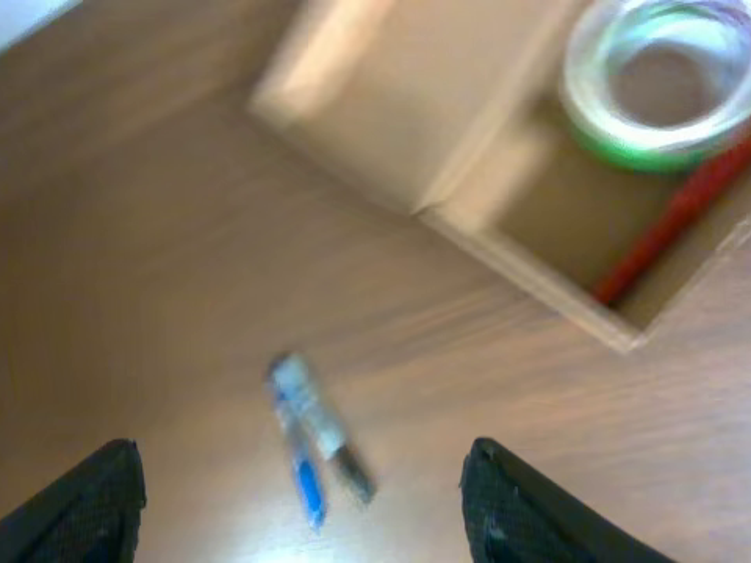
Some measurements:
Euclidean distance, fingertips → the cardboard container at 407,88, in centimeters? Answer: It measures 34.9 cm.
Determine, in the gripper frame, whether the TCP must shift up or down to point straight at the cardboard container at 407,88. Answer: Move the gripper up.
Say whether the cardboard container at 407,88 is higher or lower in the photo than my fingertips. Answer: In the photo, the cardboard container at 407,88 appears higher than the fingertips.
